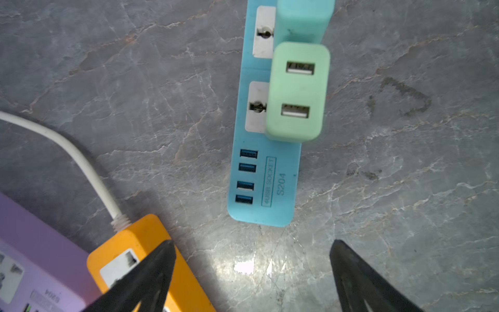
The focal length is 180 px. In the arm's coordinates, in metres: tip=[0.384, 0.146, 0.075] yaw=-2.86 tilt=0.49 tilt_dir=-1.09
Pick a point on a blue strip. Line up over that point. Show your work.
Blue strip: pixel (266, 186)
Going straight down, the gripper lands at: (255, 225)
Gap right in the picture ~ 0.009 m
Gap up in the picture ~ 0.027 m
Picture right, in the arm's axes = (cos(yaw), sin(yaw)) = (cos(-2.86), sin(-2.86)) = (-0.961, -0.278)
Picture up, in the arm's axes = (-sin(yaw), cos(yaw)) = (0.278, -0.961)
Move = gap right * picture right + gap up * picture up = 0.009 * (-0.961, -0.278) + 0.027 * (0.278, -0.961) = (-0.001, -0.028) m
New position = tip + move = (0.384, 0.146) + (-0.001, -0.028) = (0.383, 0.118) m
Distance to move = sqrt((-0.001)**2 + (-0.028)**2) = 0.028 m
Lined up already (within 0.02 m)? 0.028 >= 0.02, so no
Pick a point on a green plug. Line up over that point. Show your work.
Green plug: pixel (296, 91)
Going straight down, the gripper lands at: (255, 225)
Gap right in the picture ~ 0.024 m
Gap up in the picture ~ 0.074 m
Picture right, in the arm's axes = (cos(yaw), sin(yaw)) = (cos(-2.86), sin(-2.86)) = (-0.961, -0.278)
Picture up, in the arm's axes = (-sin(yaw), cos(yaw)) = (0.278, -0.961)
Move = gap right * picture right + gap up * picture up = 0.024 * (-0.961, -0.278) + 0.074 * (0.278, -0.961) = (-0.002, -0.078) m
New position = tip + move = (0.384, 0.146) + (-0.002, -0.078) = (0.382, 0.068) m
Distance to move = sqrt((-0.002)**2 + (-0.078)**2) = 0.078 m
Lined up already (within 0.02 m)? 0.078 >= 0.02, so no
